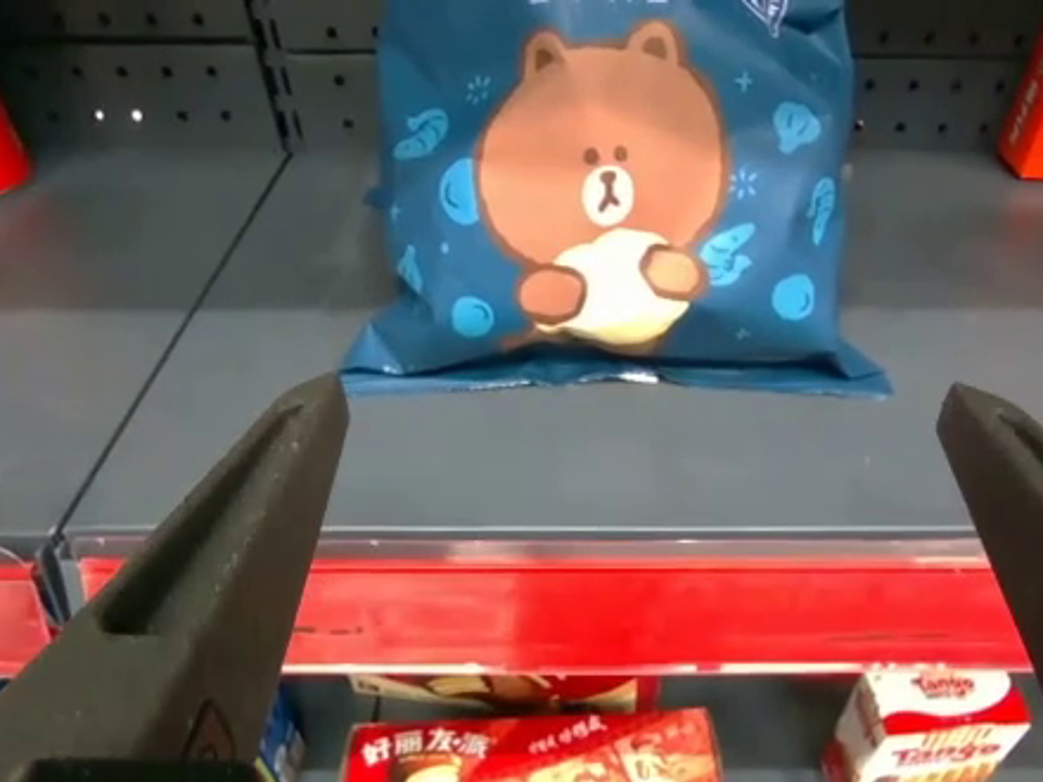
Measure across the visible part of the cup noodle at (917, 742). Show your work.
Actual size ≈ 13.2 cm
Edges: (827, 746), (1019, 738)
Size in the image = √((1019 - 827)² + (746 - 738)²) = 192 px
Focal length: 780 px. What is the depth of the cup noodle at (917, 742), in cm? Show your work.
Distance = focal length × actual size / size in the image = 780 × 13.2 / 192 = 53.6 cm
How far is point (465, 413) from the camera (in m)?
0.297
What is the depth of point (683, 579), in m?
0.252
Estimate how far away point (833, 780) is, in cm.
59.6
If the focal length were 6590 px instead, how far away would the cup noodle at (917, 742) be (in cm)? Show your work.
Distance = focal length × actual size / size in the image = 6590 × 13.2 / 192 = 453.1 cm
